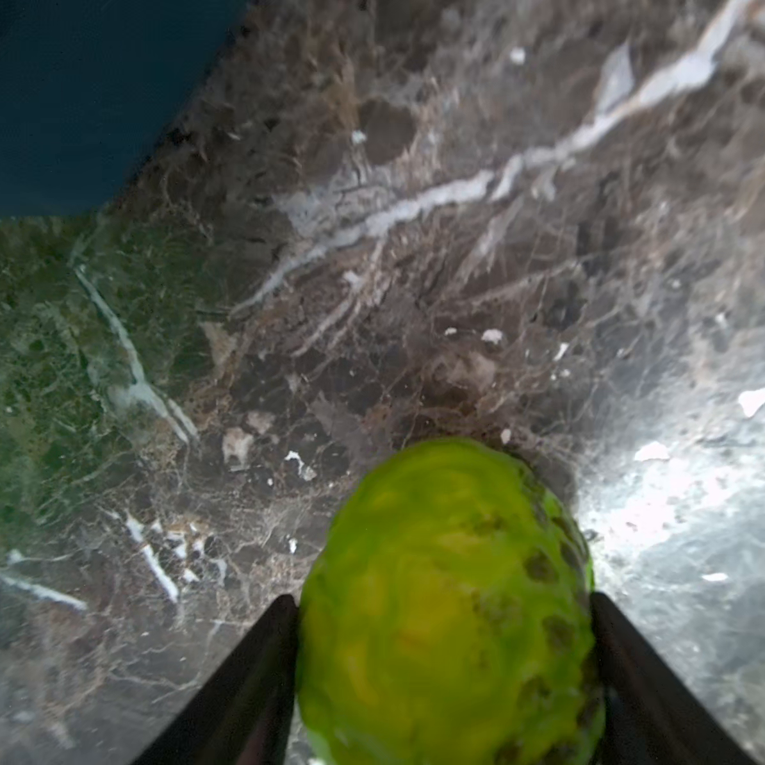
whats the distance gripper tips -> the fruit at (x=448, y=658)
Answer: About 0.027 m
